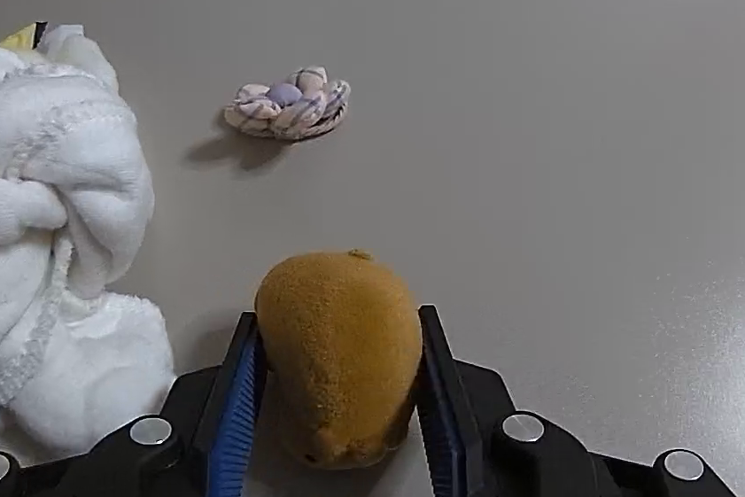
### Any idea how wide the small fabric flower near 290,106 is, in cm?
2.1

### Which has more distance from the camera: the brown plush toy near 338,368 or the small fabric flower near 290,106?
small fabric flower

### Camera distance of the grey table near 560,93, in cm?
18.5

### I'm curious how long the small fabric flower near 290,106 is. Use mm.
42

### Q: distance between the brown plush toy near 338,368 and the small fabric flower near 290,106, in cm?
9.4

